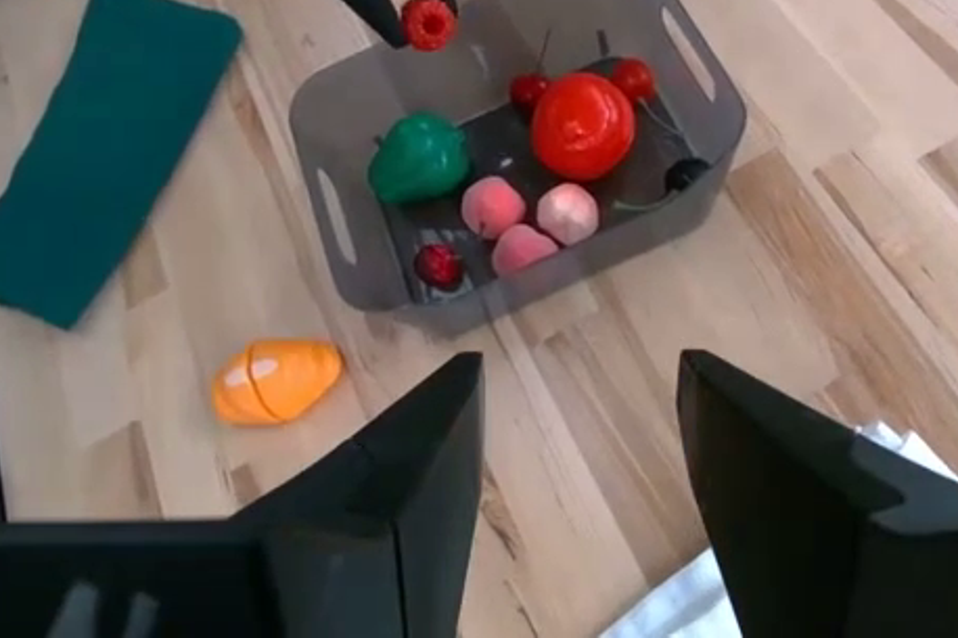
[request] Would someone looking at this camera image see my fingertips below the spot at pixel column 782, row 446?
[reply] No
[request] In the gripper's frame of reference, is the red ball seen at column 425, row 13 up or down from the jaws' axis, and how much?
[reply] 2.1 inches up
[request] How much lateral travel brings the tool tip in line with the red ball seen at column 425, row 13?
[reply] 2.1 inches left
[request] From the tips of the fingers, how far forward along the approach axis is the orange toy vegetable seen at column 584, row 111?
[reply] Approximately 10.1 inches
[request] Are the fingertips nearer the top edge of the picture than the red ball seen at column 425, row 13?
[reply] No
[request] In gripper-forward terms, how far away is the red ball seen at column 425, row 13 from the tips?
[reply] Approximately 8.2 inches
